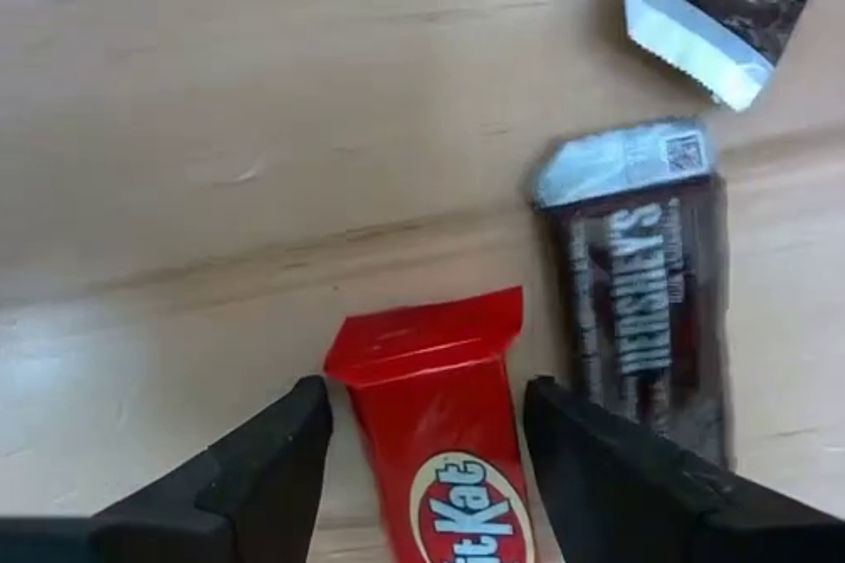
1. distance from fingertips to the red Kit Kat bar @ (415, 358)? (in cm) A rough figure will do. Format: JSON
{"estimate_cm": 2}
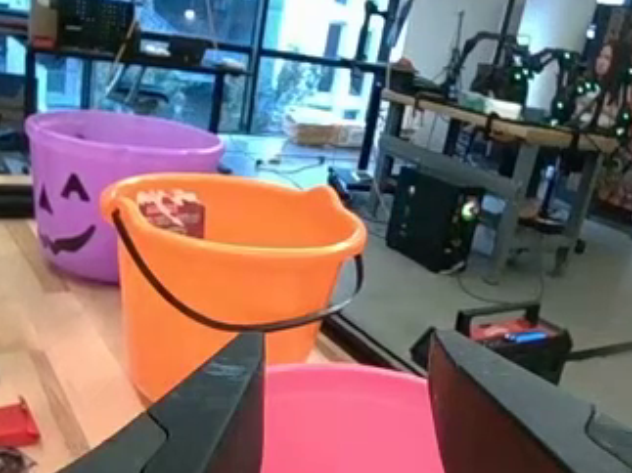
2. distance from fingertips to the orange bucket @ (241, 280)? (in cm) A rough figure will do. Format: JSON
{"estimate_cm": 23}
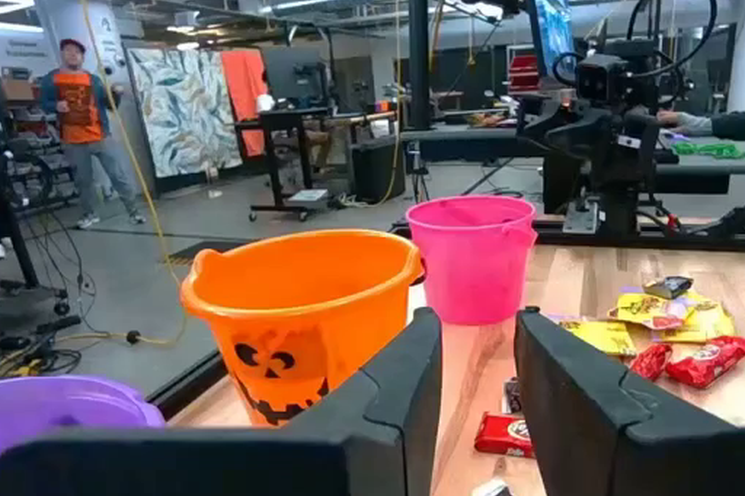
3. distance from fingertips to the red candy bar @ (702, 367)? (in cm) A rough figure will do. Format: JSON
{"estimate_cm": 36}
